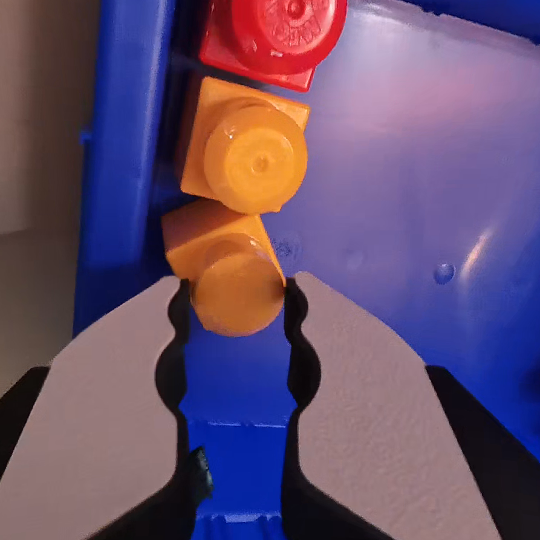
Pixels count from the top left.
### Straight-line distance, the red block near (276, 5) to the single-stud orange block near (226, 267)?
63 mm.

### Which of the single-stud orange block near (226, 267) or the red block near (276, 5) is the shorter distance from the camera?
The red block.

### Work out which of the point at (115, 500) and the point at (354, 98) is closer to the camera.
The point at (115, 500).

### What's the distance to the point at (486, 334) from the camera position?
245 mm.

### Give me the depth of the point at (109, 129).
120 mm.

